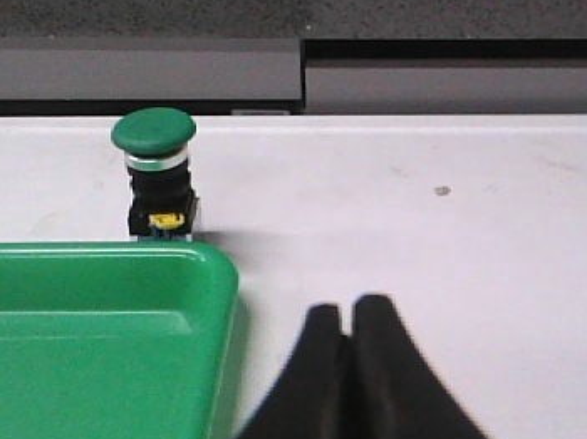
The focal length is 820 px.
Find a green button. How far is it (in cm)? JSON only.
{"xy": [151, 131], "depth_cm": 38.0}
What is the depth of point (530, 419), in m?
0.331
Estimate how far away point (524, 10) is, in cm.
50.8
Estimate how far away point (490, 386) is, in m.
0.347
